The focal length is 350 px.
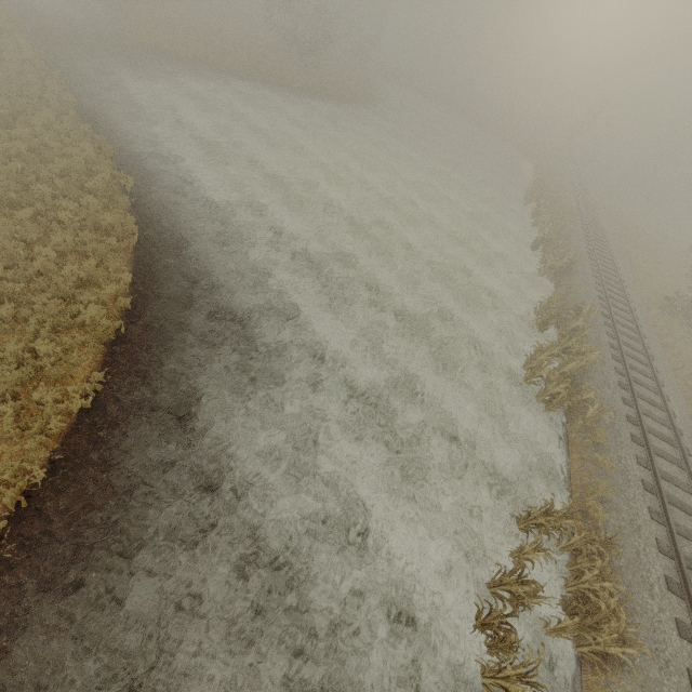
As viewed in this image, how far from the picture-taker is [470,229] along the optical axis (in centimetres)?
2373

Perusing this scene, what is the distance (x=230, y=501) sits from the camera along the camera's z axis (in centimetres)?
780

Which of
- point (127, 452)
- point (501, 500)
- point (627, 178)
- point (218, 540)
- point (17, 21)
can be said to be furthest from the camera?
point (627, 178)

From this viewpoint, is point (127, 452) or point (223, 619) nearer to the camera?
point (223, 619)

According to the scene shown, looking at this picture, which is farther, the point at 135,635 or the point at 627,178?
the point at 627,178

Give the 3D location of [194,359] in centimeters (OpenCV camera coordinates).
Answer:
(-433, 39, 986)

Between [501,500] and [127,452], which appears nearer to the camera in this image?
[127,452]

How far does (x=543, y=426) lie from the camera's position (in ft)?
42.1

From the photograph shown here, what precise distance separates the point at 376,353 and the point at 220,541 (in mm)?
7563

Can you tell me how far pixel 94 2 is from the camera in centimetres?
3112

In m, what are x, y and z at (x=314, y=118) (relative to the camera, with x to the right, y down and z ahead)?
(-2.68, -19.13, 29.08)

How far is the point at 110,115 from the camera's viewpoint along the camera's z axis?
1797 cm

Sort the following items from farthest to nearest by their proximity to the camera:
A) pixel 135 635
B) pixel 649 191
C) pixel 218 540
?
pixel 649 191, pixel 218 540, pixel 135 635

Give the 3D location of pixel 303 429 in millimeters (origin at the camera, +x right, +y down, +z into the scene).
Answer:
(-1181, 2318, 9570)

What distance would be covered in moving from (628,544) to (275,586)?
960cm

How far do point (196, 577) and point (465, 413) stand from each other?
907 cm

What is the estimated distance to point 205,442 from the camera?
845cm

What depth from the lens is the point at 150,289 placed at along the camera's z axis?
11.0m

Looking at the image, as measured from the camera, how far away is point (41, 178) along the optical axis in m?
12.5

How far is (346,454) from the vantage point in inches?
374

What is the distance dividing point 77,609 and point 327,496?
4.97 metres
